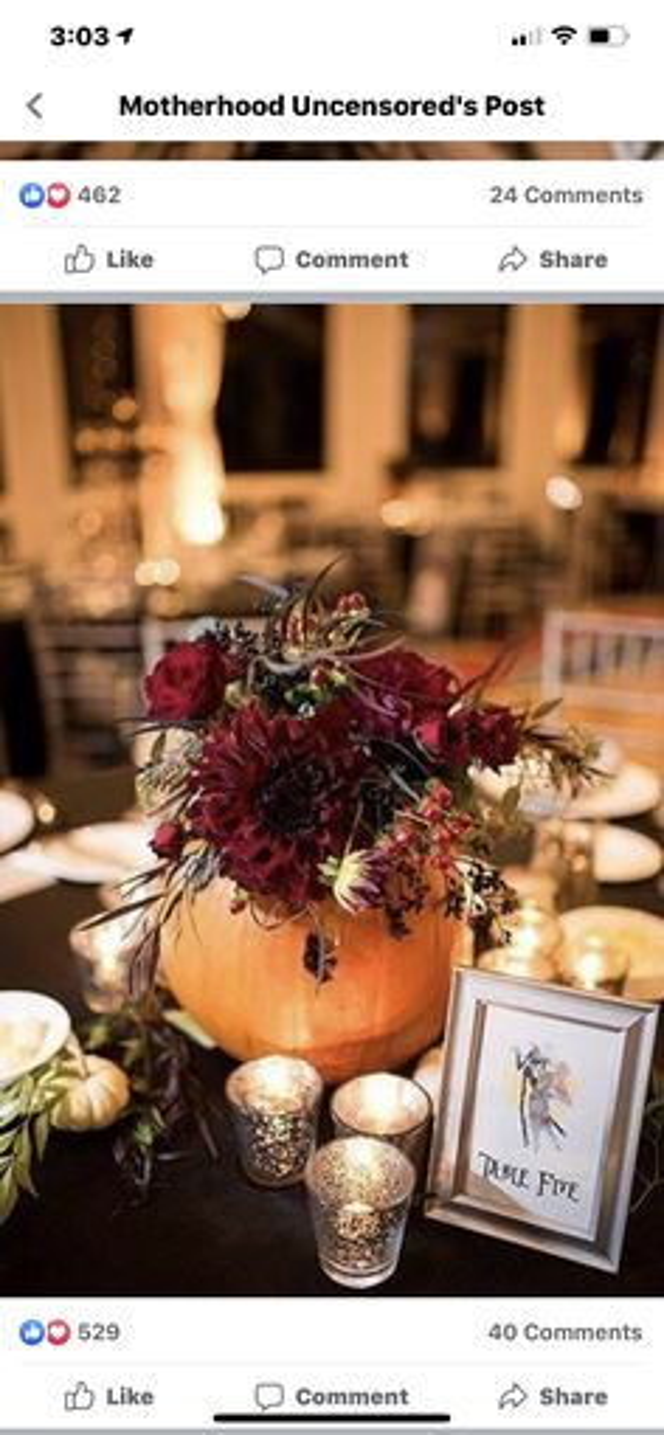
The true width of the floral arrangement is 11.6 inches.
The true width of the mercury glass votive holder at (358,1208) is 2.3 inches.
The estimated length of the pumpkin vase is 8.0 inches.
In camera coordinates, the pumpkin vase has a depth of 36.4 inches.
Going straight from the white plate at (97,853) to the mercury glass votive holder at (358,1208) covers 25.8 inches.
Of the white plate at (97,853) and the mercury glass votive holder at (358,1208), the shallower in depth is the mercury glass votive holder.
